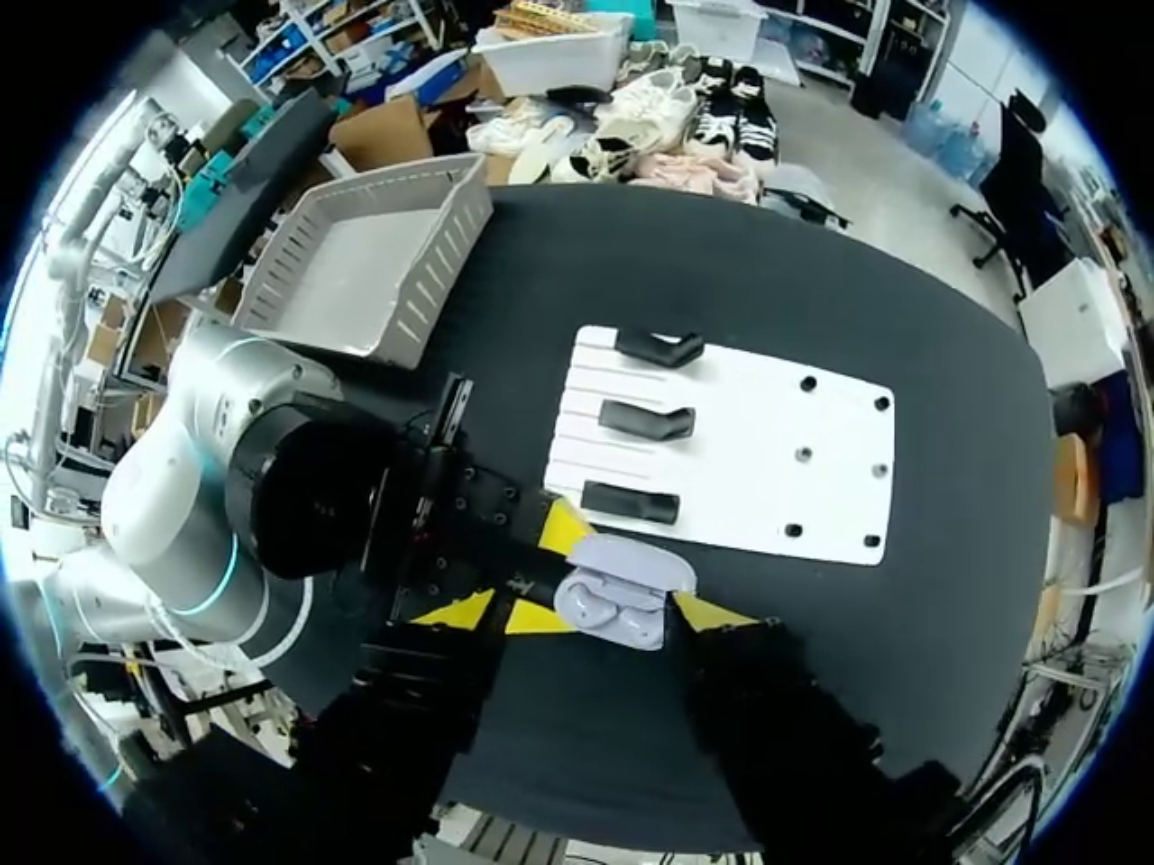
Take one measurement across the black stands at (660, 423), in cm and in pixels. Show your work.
Actual size: about 6.9 cm
Opposite edges: (599, 416), (694, 427)
Apparent size = sqrt((694 - 599)^2 + (427 - 416)^2) = 96 px
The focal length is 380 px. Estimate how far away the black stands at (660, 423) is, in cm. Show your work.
Depth = focal length * actual size / apparent size = 380 * 6.9 / 96 = 27.3 cm
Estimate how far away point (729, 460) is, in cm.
28.1
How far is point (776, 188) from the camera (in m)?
1.070
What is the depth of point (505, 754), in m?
0.271
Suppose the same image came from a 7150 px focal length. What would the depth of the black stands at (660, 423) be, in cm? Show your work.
Depth = focal length * actual size / apparent size = 7150 * 6.9 / 96 = 513.9 cm
